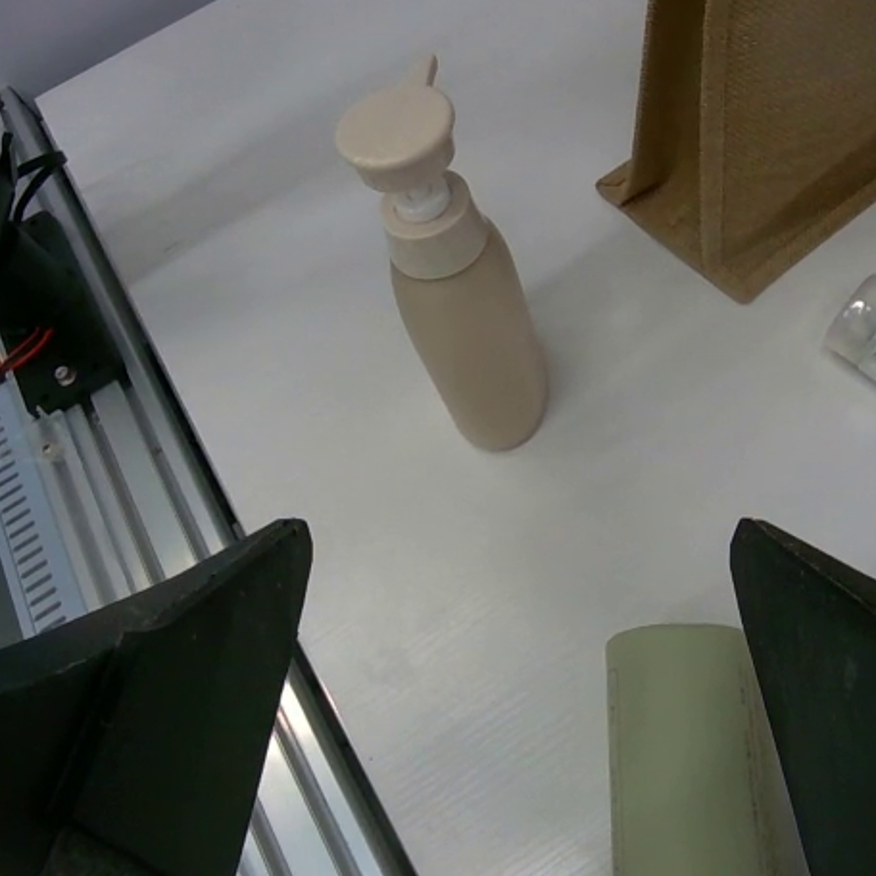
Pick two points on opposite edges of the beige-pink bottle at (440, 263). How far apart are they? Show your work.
True size ≈ 5.4 cm
Edges: (392, 282), (502, 240)
Apparent size = √((502 − 392)² + (282 − 240)²) = 118 px
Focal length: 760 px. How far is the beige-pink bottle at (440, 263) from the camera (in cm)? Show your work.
Distance = focal length × true size / apparent size = 760 × 5.4 / 118 = 34.8 cm
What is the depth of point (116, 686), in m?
0.082
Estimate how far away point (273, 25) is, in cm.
69.8
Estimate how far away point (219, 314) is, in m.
0.541
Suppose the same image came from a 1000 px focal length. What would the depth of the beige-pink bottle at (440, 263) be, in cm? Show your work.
Distance = focal length × true size / apparent size = 1000 × 5.4 / 118 = 45.8 cm
